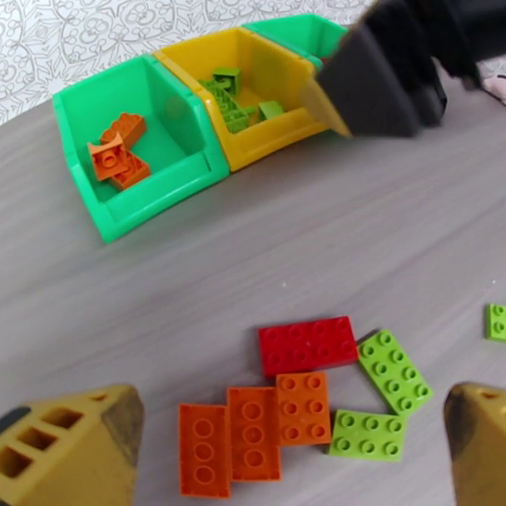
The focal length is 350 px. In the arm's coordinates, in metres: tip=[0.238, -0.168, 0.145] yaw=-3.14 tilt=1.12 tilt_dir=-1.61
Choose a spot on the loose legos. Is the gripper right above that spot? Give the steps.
Loose legos: pixel (304, 399)
Where the gripper would land: (271, 438)
Gap right in the image ~ 0.020 m
Gap up in the image ~ 0.025 m
Image right, in the arm's axes = (cos(yaw), sin(yaw)) = (cos(-3.14), sin(-3.14)) = (-1.000, -0.002)
Image up, in the arm's axes = (-sin(yaw), cos(yaw)) = (0.002, -1.000)
Move = gap right * image right + gap up * image up = 0.020 * (-1.000, -0.002) + 0.025 * (0.002, -1.000) = (-0.020, -0.025) m
Goal = tip + move = (0.238, -0.168) + (-0.020, -0.025) = (0.218, -0.193) m
Length of the move = sqrt((-0.020)**2 + (-0.025)**2) = 0.032 m
Lined up (within 0.02 m)? 0.032 >= 0.02, so no
